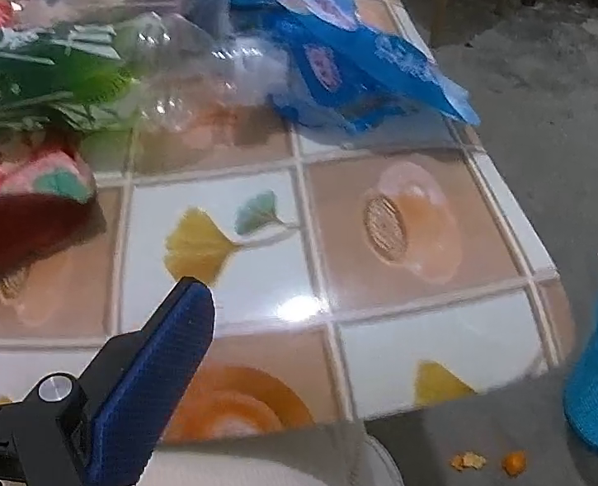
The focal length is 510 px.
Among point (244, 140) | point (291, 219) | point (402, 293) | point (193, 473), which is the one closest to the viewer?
point (193, 473)

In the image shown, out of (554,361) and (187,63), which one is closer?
(554,361)

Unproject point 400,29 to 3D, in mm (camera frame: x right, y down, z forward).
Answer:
(77, -167, 368)

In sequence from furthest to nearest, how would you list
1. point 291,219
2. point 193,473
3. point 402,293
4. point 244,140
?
point 244,140 → point 291,219 → point 402,293 → point 193,473

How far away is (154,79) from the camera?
0.27m

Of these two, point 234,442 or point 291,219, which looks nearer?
point 234,442

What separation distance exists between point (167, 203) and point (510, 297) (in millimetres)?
181

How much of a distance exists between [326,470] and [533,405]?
512mm

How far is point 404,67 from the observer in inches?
9.86

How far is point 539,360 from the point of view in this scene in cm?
21.6

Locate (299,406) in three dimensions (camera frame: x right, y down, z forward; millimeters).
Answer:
(-2, 70, 211)

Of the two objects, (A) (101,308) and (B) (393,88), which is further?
(B) (393,88)

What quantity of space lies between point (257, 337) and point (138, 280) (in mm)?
66

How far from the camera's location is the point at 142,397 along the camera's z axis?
0.09 m

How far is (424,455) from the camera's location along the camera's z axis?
621 millimetres

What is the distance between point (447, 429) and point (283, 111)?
20.35 inches

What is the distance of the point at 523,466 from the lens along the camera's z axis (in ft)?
1.93

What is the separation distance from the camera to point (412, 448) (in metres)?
0.63

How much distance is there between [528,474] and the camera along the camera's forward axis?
1.914ft

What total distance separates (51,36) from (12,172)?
81 millimetres

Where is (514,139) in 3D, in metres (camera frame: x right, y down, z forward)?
(0.437, -0.205, 0.956)

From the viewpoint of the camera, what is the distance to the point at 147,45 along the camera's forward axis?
0.26 meters

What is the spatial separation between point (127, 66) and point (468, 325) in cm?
21.9
